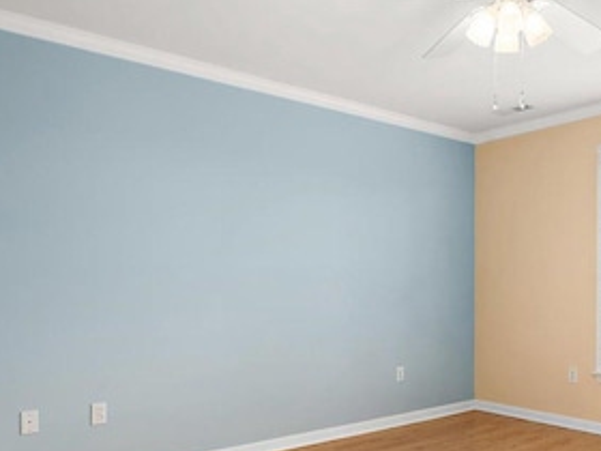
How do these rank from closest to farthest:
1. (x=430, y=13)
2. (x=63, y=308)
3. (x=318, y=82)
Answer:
(x=430, y=13) → (x=63, y=308) → (x=318, y=82)

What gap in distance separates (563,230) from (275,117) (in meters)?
2.49

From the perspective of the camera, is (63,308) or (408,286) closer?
(63,308)

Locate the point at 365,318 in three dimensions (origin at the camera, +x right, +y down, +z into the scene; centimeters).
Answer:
(55, 77, 474)

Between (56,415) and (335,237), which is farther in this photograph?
(335,237)

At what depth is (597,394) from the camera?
13.7 ft

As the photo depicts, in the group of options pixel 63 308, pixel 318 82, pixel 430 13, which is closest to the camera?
pixel 430 13

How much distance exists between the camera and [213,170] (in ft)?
13.8

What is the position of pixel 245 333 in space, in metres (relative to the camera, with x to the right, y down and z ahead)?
(-0.34, 0.77, 4.21)

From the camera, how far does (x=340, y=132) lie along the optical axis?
4763mm

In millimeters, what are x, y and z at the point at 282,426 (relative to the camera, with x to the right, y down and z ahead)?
(-109, 1460, 4256)

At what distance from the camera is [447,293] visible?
206 inches

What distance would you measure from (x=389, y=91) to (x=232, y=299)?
6.26 feet

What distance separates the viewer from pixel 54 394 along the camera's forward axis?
11.9 ft

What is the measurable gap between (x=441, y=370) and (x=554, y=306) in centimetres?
120

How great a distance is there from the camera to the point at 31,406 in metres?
3.54

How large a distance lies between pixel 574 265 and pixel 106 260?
11.3 feet

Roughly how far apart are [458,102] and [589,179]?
4.09ft

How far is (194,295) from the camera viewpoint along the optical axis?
407cm

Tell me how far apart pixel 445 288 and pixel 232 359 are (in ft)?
6.90

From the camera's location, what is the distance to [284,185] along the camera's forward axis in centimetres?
447

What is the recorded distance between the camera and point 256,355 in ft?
13.9

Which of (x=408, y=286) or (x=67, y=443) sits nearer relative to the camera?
(x=67, y=443)
